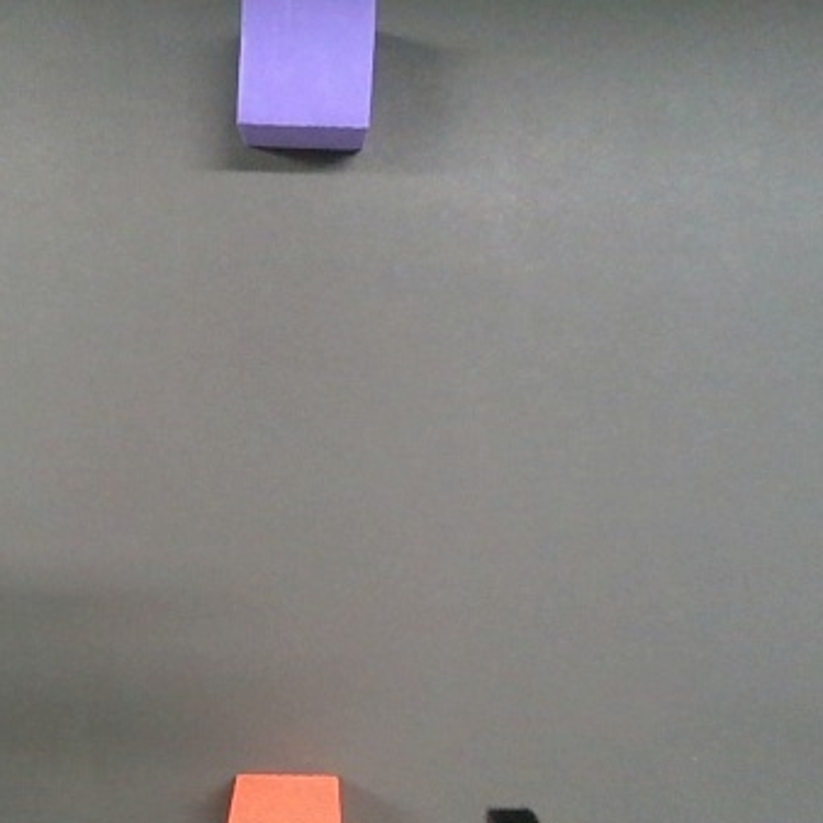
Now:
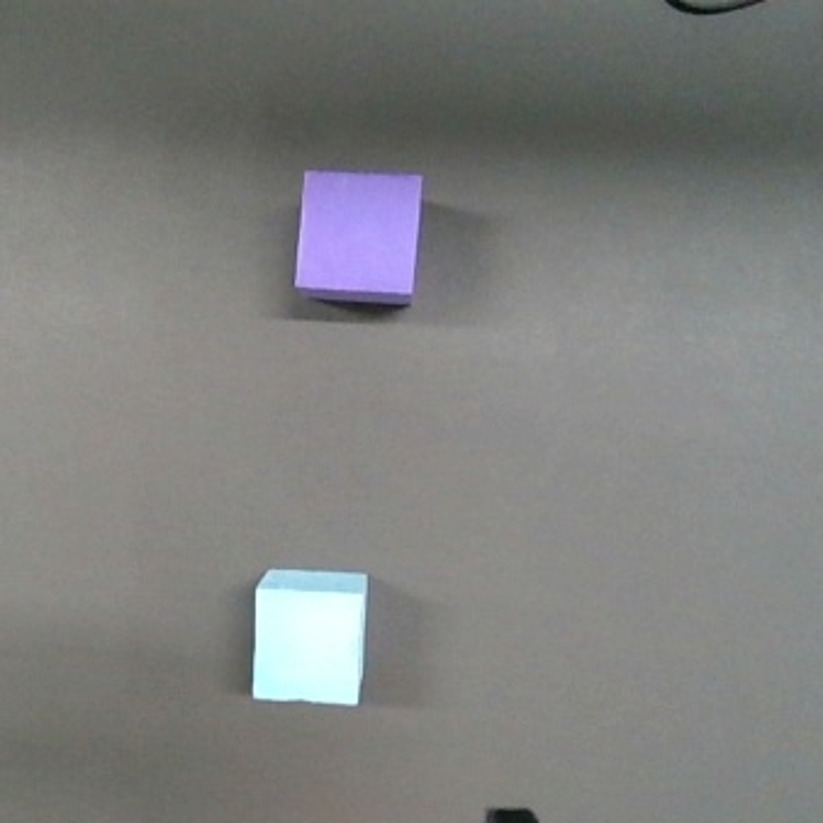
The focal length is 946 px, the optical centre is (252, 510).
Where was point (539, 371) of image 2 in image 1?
[502, 220]
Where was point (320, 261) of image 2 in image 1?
[264, 93]
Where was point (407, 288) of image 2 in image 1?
[363, 122]
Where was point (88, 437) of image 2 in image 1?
[5, 314]
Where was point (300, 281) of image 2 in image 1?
[243, 117]
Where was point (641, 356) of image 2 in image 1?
[610, 200]
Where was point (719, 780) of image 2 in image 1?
[691, 646]
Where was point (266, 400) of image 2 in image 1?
[205, 264]
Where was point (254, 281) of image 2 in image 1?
[185, 127]
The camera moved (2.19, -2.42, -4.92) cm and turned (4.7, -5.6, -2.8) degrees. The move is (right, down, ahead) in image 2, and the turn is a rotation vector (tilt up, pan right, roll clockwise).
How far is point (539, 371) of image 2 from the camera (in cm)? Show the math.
Match in image 1: (502, 220)
Lens distortion: small
Without the rotation = (502, 220) rotated by (-4.7, 5.6, 2.8) degrees = (610, 310)
Disparity in x = 610 - 539 = 71 px
Pixels from centre = 610 - 252 = 358 px
Depth = (focal length · move right - pixels from centre · move ahead) / disparity = (946 · 2.19 - 358 · (-4.92)) / 71 = (2071.74 - (-1761.36)) / 71 = 3833.1 / 71 = 54.0 cm
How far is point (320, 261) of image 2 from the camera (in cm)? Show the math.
Match in image 1: (264, 93)
Lens distortion: small
Without the rotation = (264, 93) rotated by (-4.7, 5.6, 2.8) degrees = (373, 183)
Disparity in y = 183 - 261 = -78 px
Pixels from centre = 183 - 510 = -327 px
Depth = (focal length · move down - pixels from centre · move ahead) / disparity = (946 · (-2.42) - (-327) · (-4.92)) / (-78) = (-2289.32 - 1608.84) / (-78) = -3898.16 / (-78) = 50.0 cm
